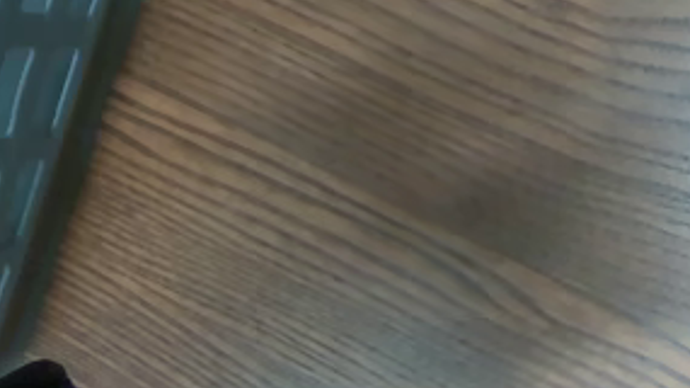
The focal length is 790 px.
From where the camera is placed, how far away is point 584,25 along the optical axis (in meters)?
0.254

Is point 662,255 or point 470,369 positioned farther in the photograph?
point 470,369

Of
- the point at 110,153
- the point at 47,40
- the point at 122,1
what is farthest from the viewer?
the point at 110,153

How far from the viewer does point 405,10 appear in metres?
0.272

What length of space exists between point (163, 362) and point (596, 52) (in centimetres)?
19.5

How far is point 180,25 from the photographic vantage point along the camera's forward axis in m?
0.297

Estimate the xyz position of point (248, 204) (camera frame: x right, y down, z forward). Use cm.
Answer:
(-3.3, 0.3, 29.7)

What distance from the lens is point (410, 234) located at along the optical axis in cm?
28.1

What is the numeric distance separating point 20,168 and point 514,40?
0.160m

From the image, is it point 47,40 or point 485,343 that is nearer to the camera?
point 47,40

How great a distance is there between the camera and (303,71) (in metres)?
0.285

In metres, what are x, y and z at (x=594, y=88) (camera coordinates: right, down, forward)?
(0.084, -0.035, 0.256)

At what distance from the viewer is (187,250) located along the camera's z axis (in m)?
0.306

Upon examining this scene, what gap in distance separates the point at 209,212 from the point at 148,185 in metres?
0.025

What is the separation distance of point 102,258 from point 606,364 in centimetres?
18.9

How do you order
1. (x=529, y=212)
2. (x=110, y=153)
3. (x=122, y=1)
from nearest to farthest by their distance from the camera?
(x=529, y=212)
(x=122, y=1)
(x=110, y=153)

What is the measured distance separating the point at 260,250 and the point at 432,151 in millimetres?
73

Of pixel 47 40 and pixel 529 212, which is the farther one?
pixel 529 212

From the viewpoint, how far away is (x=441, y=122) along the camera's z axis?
0.895 feet

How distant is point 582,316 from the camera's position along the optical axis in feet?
0.875

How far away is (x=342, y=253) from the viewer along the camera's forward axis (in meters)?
0.289

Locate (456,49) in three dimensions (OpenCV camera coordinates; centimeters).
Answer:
(3.9, -5.0, 26.8)

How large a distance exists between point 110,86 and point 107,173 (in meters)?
0.032
